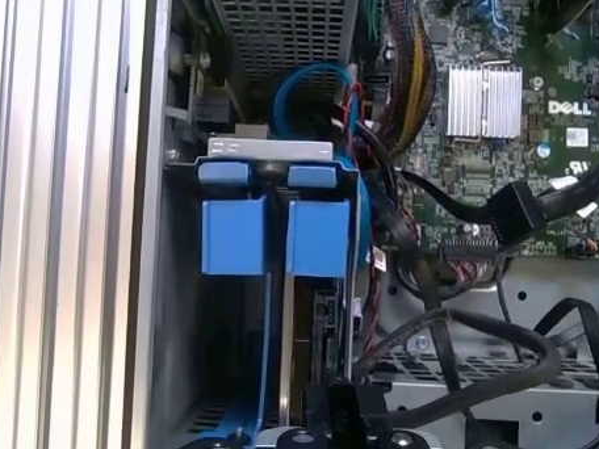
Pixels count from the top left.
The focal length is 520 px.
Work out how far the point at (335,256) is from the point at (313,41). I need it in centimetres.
10 cm
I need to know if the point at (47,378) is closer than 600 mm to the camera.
yes
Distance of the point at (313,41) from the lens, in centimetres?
22 cm
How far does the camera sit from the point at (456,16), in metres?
0.32 m
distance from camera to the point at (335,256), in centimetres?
18 cm
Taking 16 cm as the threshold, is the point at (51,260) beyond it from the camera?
yes
